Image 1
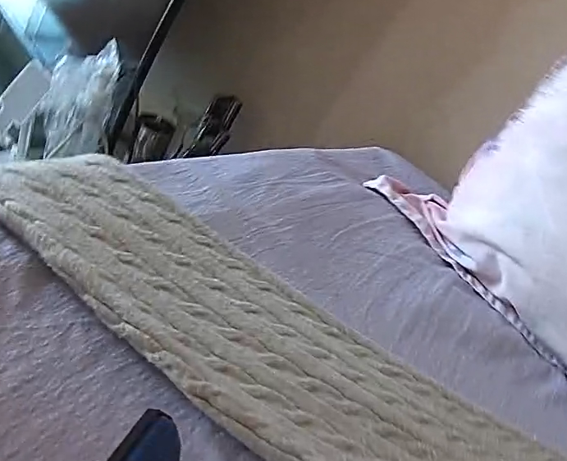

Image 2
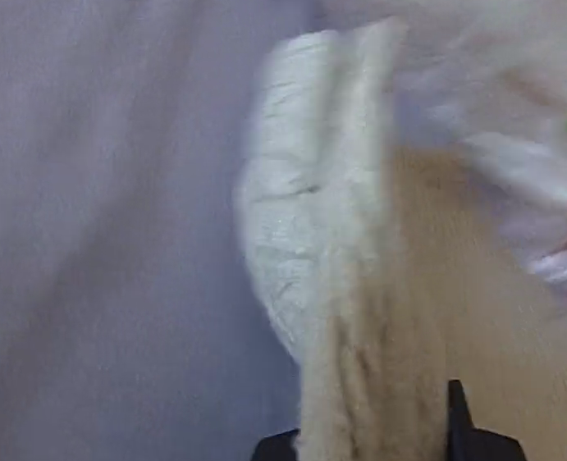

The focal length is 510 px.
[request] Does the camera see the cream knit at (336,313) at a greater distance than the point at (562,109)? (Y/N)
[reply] N
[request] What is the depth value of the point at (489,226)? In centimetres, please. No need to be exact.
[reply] 28cm
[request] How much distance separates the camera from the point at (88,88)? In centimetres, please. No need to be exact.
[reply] 11cm
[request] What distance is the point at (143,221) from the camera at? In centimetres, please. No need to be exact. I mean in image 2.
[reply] 11cm
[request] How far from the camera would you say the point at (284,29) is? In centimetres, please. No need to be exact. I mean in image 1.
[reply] 68cm
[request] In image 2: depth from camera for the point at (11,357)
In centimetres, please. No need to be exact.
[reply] 8cm
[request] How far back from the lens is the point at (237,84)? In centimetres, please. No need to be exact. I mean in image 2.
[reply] 15cm
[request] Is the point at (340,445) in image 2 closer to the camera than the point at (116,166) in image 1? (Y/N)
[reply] Y
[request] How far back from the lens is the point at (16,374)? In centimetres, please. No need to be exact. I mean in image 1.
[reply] 16cm
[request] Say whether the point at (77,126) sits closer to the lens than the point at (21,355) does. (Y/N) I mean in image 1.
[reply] N
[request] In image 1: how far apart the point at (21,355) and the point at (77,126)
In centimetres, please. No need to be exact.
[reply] 53cm
